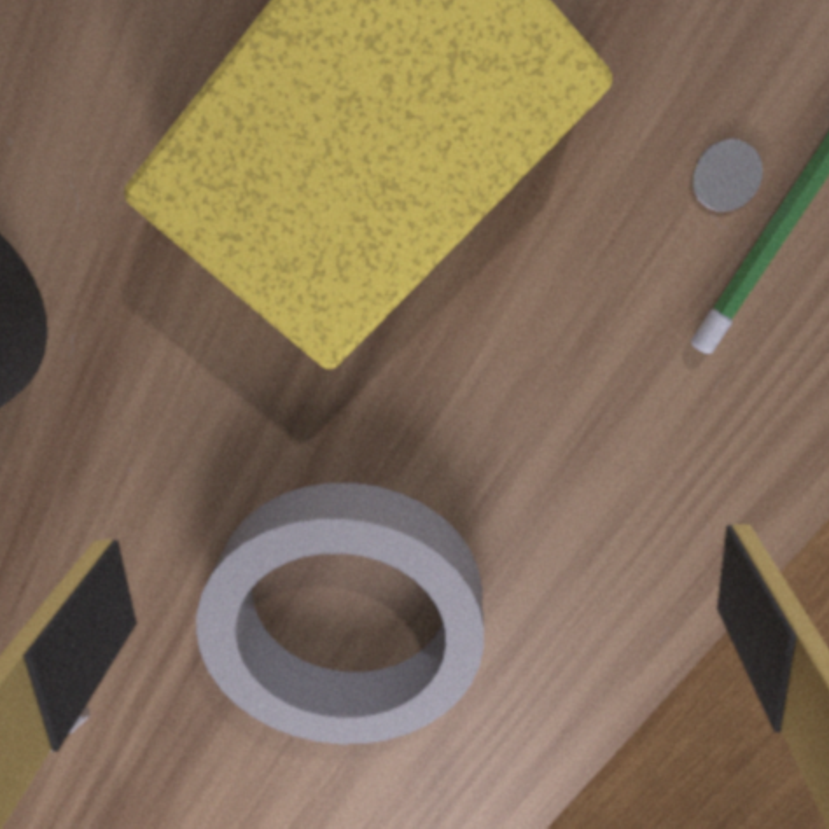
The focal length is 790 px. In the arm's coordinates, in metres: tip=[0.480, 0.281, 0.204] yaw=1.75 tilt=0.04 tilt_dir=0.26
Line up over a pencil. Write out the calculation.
Pencil: at (821, 165)
Where the gripper would land: (444, 331)
Offset right in the picture ≈ 0.114 m
Offset up in the picture ≈ 0.052 m
Picture right, in the arm's axes = (cos(yaw), sin(yaw)) = (cos(1.75), sin(1.75)) = (-0.178, 0.984)
Picture up, in the arm's axes = (-sin(yaw), cos(yaw)) = (-0.984, -0.178)
Move = offset right · picture right + offset up · picture up = 0.114 · (-0.178, 0.984) + 0.052 · (-0.984, -0.178) = (-0.071, 0.103) m
Goal = tip + move = (0.480, 0.281) + (-0.071, 0.103) = (0.409, 0.384) m
Distance to move = √((-0.071)² + 0.103²) = 0.125 m
Lined up before moving (within 0.02 m)? 0.125 ≥ 0.02, so no
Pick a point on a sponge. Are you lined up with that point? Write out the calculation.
Sponge: at (362, 146)
Where the gripper would land: (444, 331)
Offset right in the picture ≈ -0.018 m
Offset up in the picture ≈ 0.063 m
Picture right, in the arm's axes = (cos(yaw), sin(yaw)) = (cos(1.75), sin(1.75)) = (-0.178, 0.984)
Picture up, in the arm's axes = (-sin(yaw), cos(yaw)) = (-0.984, -0.178)
Move = offset right · picture right + offset up · picture up = -0.018 · (-0.178, 0.984) + 0.063 · (-0.984, -0.178) = (-0.059, -0.029) m
Goal = tip + move = (0.480, 0.281) + (-0.059, -0.029) = (0.421, 0.252) m
Distance to move = √((-0.059)² + (-0.029)²) = 0.066 m
Lined up (within 0.02 m)? 0.066 ≥ 0.02, so no
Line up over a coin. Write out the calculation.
Coin: at (726, 175)
Where the gripper would land: (444, 331)
Offset right in the picture ≈ 0.088 m
Offset up in the picture ≈ 0.048 m
Picture right, in the arm's axes = (cos(yaw), sin(yaw)) = (cos(1.75), sin(1.75)) = (-0.178, 0.984)
Picture up, in the arm's axes = (-sin(yaw), cos(yaw)) = (-0.984, -0.178)
Move = offset right · picture right + offset up · picture up = 0.088 · (-0.178, 0.984) + 0.048 · (-0.984, -0.178) = (-0.063, 0.078) m
Goal = tip + move = (0.480, 0.281) + (-0.063, 0.078) = (0.417, 0.359) m
Distance to move = √((-0.063)² + 0.078²) = 0.100 m
Lined up before moving (within 0.02 m)? 0.100 ≥ 0.02, so no
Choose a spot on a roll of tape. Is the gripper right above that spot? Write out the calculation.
Roll of tape: at (326, 691)
Where the gripper would land: (444, 331)
Offset right in the picture ≈ -0.053 m
Offset up in the picture ≈ -0.145 m
Picture right, in the arm's axes = (cos(yaw), sin(yaw)) = (cos(1.75), sin(1.75)) = (-0.178, 0.984)
Picture up, in the arm's axes = (-sin(yaw), cos(yaw)) = (-0.984, -0.178)
Move = offset right · picture right + offset up · picture up = -0.053 · (-0.178, 0.984) + (-0.145) · (-0.984, -0.178) = (0.152, -0.026) m
Goal = tip + move = (0.480, 0.281) + (0.152, -0.026) = (0.632, 0.255) m
Distance to move = √(0.152² + (-0.026)²) = 0.154 m
Lined up (within 0.02 m)? 0.154 ≥ 0.02, so no
